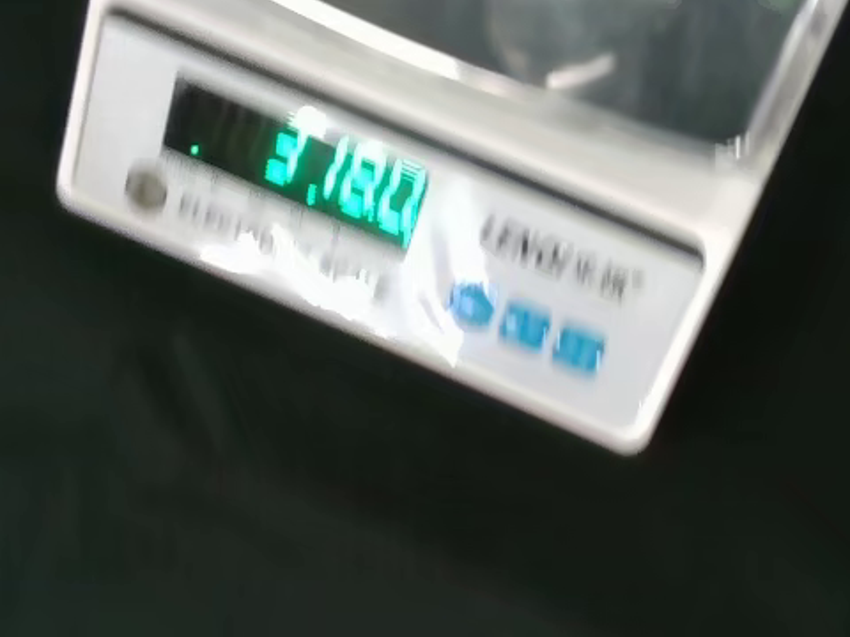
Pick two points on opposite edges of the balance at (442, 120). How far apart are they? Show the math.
Physical span: about 20.4 cm
Opposite edges: (68, 120), (792, 120)
Span in pixels = 792 - 68 = 724 px
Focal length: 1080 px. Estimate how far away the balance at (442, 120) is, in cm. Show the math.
Depth = focal length * physical span / span in pixels = 1080 * 20.4 / 724 = 30.4 cm
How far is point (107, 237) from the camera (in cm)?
33.6
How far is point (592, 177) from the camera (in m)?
0.28
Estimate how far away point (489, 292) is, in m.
0.30
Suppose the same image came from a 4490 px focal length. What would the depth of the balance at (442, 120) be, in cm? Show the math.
Depth = focal length * physical span / span in pixels = 4490 * 20.4 / 724 = 126.5 cm
